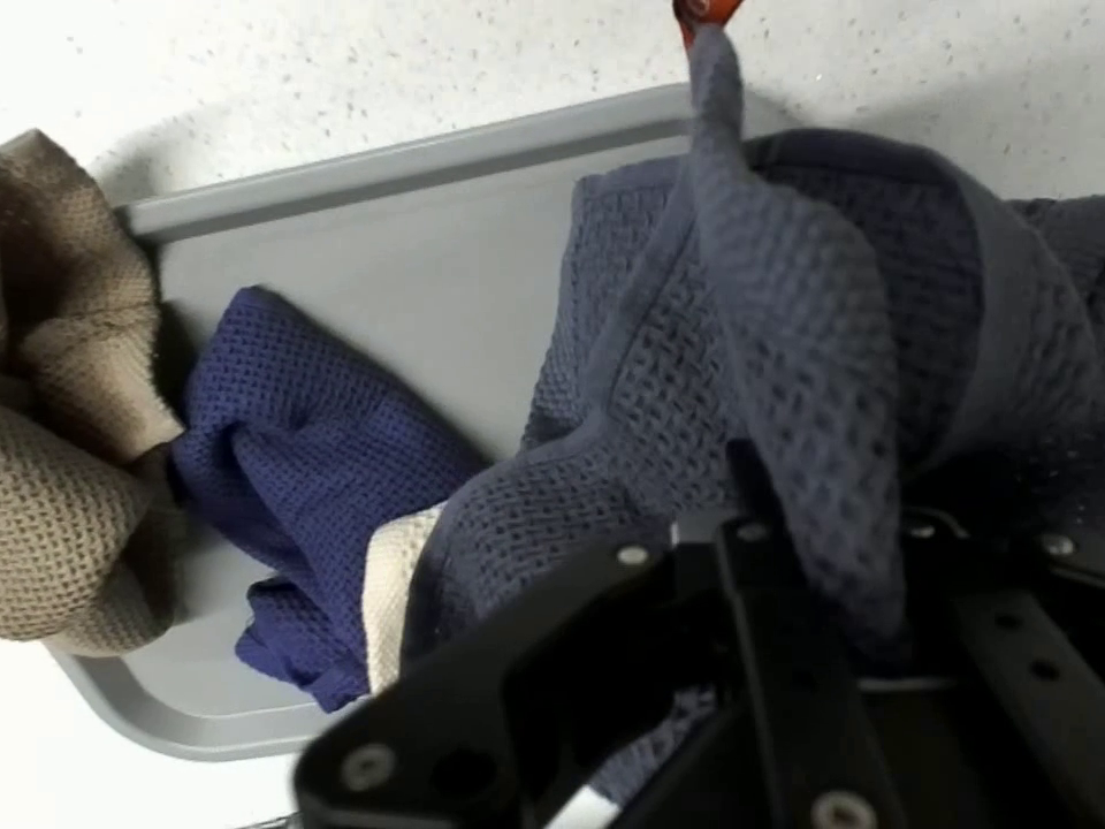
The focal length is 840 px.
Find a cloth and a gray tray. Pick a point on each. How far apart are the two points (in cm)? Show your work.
Cloth: at (35, 522), depth ~ 31.1 cm
Gray tray: at (403, 237), depth ~ 33.9 cm
Offset across the image ~ 17.0 cm
Depth offset = 33.9 - 31.1 = 2.8 cm
Distance = sqrt(offset across the image**2 + depth offset**2) = sqrt(17.0**2 + 2.8**2) = 17.2 cm
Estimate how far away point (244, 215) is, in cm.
32.5
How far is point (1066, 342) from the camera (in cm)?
14.4
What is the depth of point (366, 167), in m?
0.313
